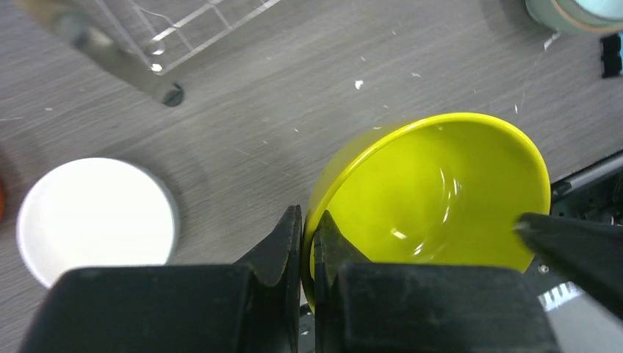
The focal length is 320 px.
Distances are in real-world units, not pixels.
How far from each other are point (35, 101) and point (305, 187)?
274 mm

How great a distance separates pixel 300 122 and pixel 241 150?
0.07 metres

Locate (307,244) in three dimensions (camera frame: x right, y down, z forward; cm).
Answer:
(-0.1, 2.0, 9.8)

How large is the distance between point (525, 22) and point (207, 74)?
0.36 metres

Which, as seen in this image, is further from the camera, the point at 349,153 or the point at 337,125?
the point at 337,125

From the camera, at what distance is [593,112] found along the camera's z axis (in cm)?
36.9

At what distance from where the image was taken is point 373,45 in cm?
33.6

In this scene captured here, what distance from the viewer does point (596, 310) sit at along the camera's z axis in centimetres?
37.9

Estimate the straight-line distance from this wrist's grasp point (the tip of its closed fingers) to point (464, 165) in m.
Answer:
0.08

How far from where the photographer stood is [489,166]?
0.15 metres

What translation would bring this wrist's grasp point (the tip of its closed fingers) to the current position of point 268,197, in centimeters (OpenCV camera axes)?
(-4.2, 0.2, 18.1)

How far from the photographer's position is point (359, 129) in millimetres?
338

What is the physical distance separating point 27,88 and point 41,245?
15.7 centimetres

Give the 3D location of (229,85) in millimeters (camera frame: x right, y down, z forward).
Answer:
(-83, -94, 321)

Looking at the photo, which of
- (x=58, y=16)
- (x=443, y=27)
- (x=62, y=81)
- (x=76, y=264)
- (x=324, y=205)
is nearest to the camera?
(x=324, y=205)

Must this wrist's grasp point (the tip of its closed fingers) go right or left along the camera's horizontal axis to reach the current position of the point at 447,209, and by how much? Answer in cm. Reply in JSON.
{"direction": "right", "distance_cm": 7.8}

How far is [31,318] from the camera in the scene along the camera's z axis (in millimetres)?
308

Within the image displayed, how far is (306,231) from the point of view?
11.3 centimetres

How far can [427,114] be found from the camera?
34.6 cm

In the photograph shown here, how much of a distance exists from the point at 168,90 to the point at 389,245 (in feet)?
0.78

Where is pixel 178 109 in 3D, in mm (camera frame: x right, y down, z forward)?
(-133, -69, 316)

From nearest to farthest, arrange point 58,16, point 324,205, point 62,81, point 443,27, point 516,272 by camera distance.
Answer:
point 516,272 → point 324,205 → point 58,16 → point 62,81 → point 443,27

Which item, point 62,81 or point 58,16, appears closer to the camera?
point 58,16

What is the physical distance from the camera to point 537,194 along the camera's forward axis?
0.14 meters

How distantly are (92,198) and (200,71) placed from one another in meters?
0.15

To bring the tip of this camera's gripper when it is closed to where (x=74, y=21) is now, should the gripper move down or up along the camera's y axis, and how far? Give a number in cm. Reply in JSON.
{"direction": "up", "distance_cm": 9.8}
